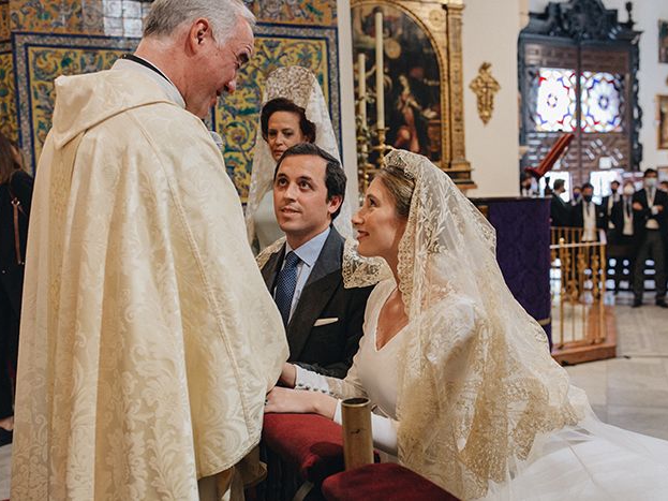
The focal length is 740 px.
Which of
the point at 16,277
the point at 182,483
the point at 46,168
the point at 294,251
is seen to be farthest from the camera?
the point at 16,277

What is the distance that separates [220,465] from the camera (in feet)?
4.73

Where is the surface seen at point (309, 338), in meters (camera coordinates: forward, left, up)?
(2.19, 0.07, -0.26)

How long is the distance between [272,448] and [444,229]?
0.75 m

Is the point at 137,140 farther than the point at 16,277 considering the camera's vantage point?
No

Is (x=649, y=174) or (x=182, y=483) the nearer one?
(x=182, y=483)

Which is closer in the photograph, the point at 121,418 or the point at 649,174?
the point at 121,418

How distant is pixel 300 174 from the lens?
2.33 meters

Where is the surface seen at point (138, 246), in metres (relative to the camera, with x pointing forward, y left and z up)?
(1.43, 0.37, 0.01)

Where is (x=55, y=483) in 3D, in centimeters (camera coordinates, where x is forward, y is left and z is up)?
(148, 55, -46)

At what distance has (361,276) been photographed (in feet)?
7.74

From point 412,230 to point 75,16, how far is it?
3.33 meters

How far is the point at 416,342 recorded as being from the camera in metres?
1.88

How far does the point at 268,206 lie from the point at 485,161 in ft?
25.2

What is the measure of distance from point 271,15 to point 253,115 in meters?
0.60

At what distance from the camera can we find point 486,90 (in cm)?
1019

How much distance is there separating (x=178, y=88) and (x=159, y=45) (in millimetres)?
99

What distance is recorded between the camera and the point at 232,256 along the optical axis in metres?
1.49

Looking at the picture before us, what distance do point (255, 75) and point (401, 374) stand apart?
10.00ft

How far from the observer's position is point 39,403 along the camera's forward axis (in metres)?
1.62

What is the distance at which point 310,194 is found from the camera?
91.2 inches

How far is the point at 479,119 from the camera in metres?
10.3

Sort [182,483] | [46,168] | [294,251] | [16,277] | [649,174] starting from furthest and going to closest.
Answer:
[649,174] → [16,277] → [294,251] → [46,168] → [182,483]
